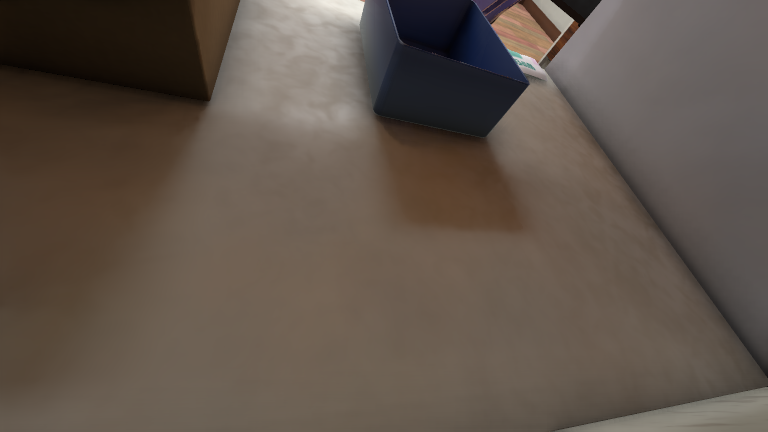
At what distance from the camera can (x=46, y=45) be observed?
0.576 ft

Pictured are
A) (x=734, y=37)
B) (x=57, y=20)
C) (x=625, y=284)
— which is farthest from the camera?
(x=734, y=37)

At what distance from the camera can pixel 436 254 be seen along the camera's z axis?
218 millimetres

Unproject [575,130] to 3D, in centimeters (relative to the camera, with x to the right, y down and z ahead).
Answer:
(31.6, -14.1, 44.9)

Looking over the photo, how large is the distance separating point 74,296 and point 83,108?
13.5 centimetres

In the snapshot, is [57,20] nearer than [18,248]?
No

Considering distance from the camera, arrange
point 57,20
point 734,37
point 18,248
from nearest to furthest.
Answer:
point 18,248, point 57,20, point 734,37

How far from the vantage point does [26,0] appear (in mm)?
156

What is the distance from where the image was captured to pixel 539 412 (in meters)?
0.177

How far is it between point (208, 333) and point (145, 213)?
83 mm

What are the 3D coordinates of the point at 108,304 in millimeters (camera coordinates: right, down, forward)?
(-136, 44, 134)

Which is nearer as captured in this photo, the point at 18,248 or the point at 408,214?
the point at 18,248

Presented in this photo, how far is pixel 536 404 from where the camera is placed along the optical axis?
17.9cm

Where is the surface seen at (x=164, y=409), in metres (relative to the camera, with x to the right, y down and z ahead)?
(-0.098, 0.086, 0.122)

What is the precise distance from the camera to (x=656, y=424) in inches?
6.41

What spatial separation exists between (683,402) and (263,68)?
471 mm

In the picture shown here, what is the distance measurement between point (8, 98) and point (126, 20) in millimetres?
90

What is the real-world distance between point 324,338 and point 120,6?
0.766 ft

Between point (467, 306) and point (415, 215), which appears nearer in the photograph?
point (467, 306)

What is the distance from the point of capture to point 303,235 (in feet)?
0.618

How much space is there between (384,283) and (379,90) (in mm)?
190

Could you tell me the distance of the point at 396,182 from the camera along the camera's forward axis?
0.246 meters

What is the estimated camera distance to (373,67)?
0.975 ft
